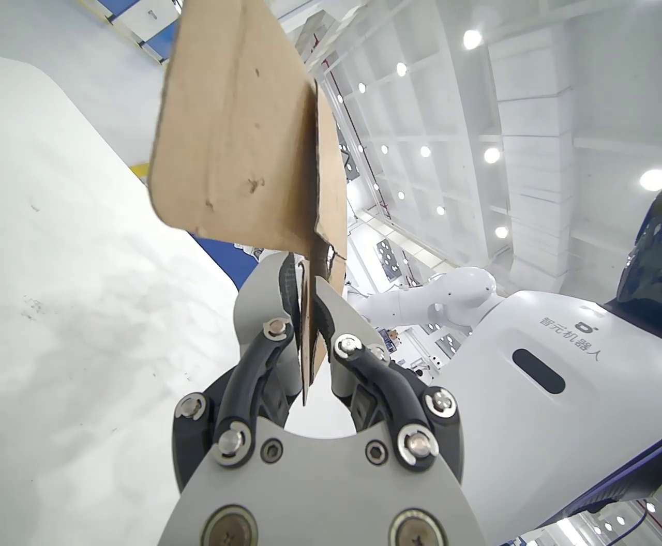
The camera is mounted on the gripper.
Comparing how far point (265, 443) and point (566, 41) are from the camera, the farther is point (566, 41).
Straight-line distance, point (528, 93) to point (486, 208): 3.03 meters.
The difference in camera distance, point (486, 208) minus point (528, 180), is 0.99 meters.
